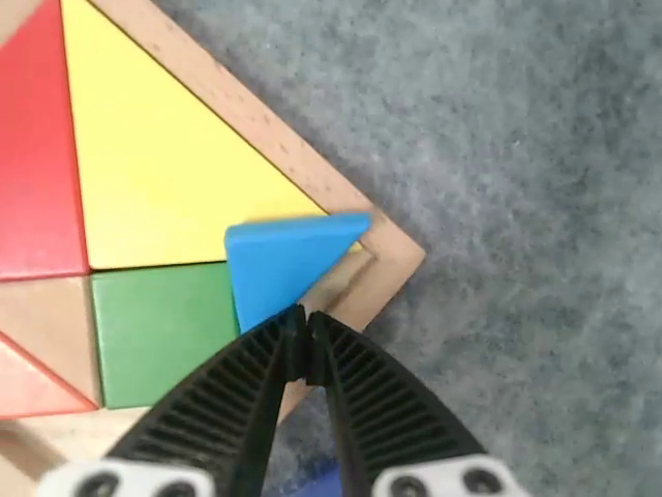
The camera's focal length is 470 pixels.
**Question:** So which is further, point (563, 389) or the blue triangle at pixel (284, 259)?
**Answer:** Point (563, 389).

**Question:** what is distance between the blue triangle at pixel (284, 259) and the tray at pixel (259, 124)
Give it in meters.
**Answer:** 0.036 m.

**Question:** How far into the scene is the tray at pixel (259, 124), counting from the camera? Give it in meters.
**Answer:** 0.119 m.

